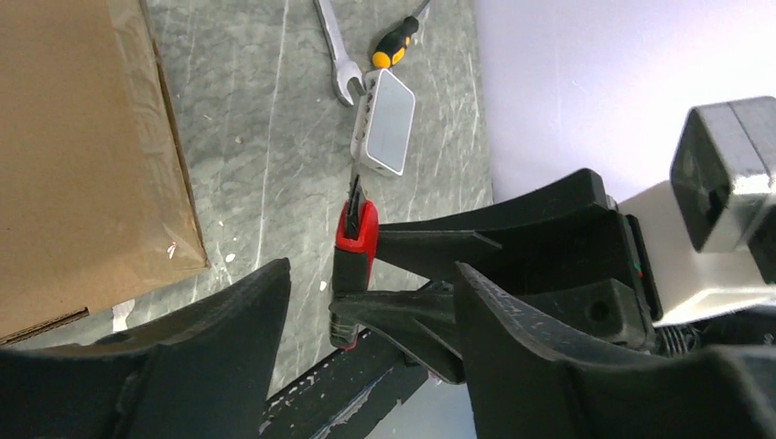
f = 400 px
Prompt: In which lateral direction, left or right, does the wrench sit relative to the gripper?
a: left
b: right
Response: a

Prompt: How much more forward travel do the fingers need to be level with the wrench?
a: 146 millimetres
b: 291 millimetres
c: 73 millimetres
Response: b

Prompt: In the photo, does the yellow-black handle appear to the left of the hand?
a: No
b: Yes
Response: a

